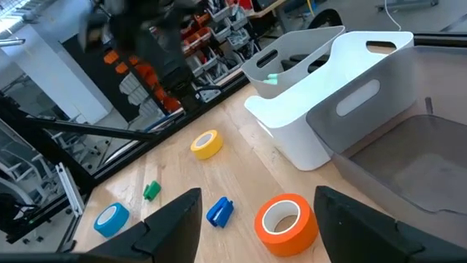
Suppose a cable pulls the yellow tape seen at [207, 144] and the orange tape seen at [286, 242] toward the lens at the same speed. Does the orange tape seen at [286, 242] arrive first?
yes
In the camera image, which way does the gripper travel when it goes straight from the yellow tape seen at [207, 144] over to the orange tape seen at [286, 242]: left or right?
right
In a swap of the orange tape seen at [286, 242] and the yellow tape seen at [207, 144], is the yellow tape seen at [207, 144]'s trip across the image toward the right or left?
right
If a cord tied at the lens exactly reached the orange tape seen at [286, 242], would it be too short for the yellow tape seen at [207, 144]?
yes
